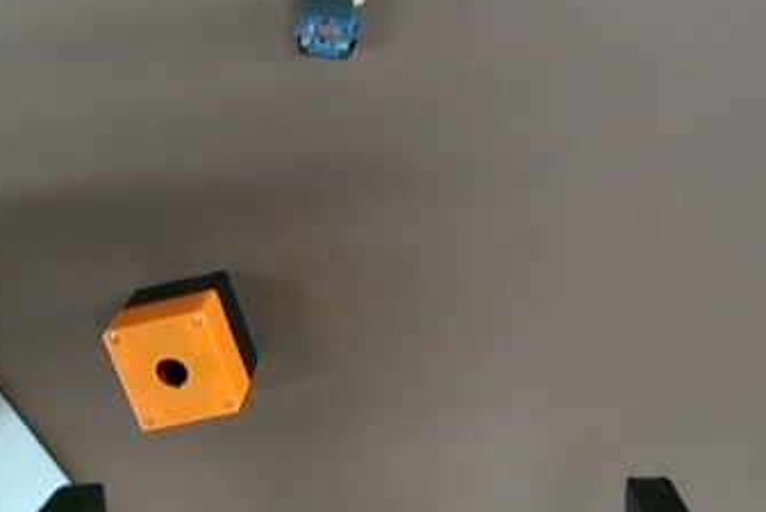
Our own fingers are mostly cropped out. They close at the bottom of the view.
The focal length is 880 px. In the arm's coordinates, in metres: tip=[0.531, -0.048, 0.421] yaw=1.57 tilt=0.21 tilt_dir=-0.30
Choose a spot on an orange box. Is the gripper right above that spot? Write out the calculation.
Orange box: pixel (180, 347)
Spot straight below the gripper: (444, 59)
Error right in the image ≈ -0.170 m
Error up in the image ≈ -0.178 m
Image right, in the arm's axes = (cos(yaw), sin(yaw)) = (cos(1.57), sin(1.57)) = (0.001, 1.000)
Image up, in the arm's axes = (-sin(yaw), cos(yaw)) = (-1.000, 0.001)
Move = error right · image right + error up · image up = -0.170 · (0.001, 1.000) + (-0.178) · (-1.000, 0.001) = (0.178, -0.170) m
New position = tip + move = (0.531, -0.048) + (0.178, -0.170) = (0.709, -0.218) m
Distance to move = √(0.178² + (-0.170)²) = 0.246 m
Lined up (within 0.02 m)? 0.246 ≥ 0.02, so no
